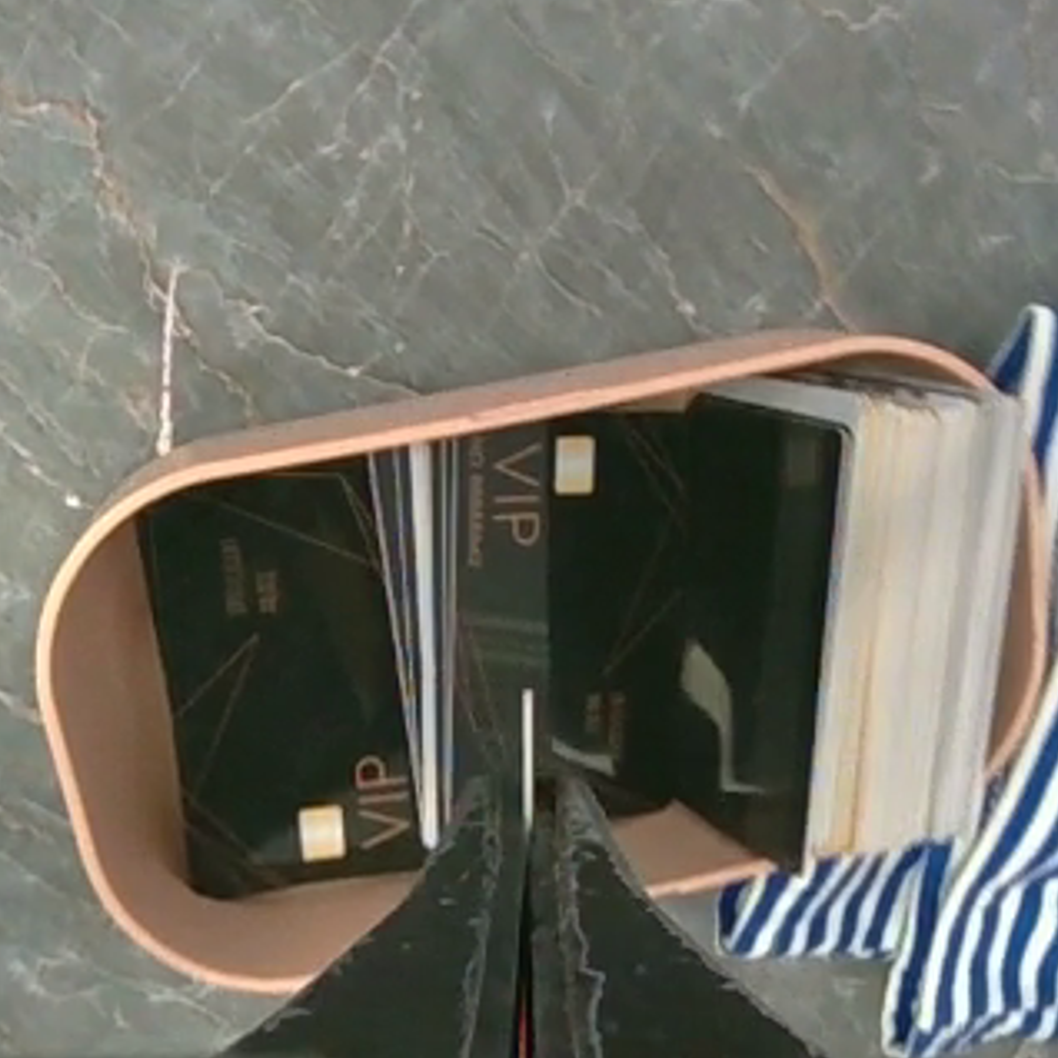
Q: Looking at this picture, how long is the black card at pixel (763, 454)? Tell me briefly.
A: Estimated 8.5 centimetres.
Q: How far is the black card at pixel (763, 454) from me, looking through this camera? Tell me briefly.
A: I'd say 26.8 centimetres.
Q: the depth at the dark VIP card at pixel (264, 557)? Tell me briefly.
A: It's about 27.4 centimetres away.
